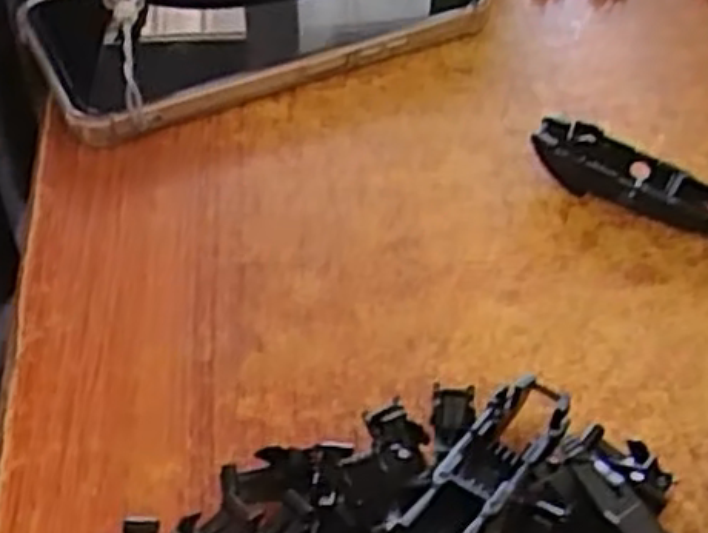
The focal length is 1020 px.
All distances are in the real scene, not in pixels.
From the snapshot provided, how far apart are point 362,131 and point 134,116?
0.08 metres

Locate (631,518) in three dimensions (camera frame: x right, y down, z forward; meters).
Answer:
(0.065, 0.059, 0.237)

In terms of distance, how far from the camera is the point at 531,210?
338 millimetres

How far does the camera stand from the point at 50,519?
0.871ft

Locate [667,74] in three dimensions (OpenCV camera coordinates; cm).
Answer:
(11.9, -7.3, 38.3)

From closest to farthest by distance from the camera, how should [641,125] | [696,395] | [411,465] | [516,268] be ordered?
[411,465] → [696,395] → [516,268] → [641,125]

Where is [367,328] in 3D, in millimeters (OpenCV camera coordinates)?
(4, 19, 306)

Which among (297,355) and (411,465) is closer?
(411,465)

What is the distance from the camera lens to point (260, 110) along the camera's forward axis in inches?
14.48

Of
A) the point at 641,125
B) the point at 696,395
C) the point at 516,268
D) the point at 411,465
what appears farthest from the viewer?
the point at 641,125

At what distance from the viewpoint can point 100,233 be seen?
0.33 metres

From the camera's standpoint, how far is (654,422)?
28.5 centimetres

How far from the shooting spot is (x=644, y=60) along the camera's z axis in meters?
0.39

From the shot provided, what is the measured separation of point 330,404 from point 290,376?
0.57 inches

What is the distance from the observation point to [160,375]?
0.968 ft

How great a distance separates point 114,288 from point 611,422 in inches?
5.96

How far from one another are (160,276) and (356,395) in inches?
2.89

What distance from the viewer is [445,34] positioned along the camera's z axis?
38.9 centimetres

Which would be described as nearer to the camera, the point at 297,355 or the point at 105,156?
the point at 297,355

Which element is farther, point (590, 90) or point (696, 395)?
point (590, 90)

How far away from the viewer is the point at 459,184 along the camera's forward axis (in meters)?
0.35

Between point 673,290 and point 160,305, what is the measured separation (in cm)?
15.8
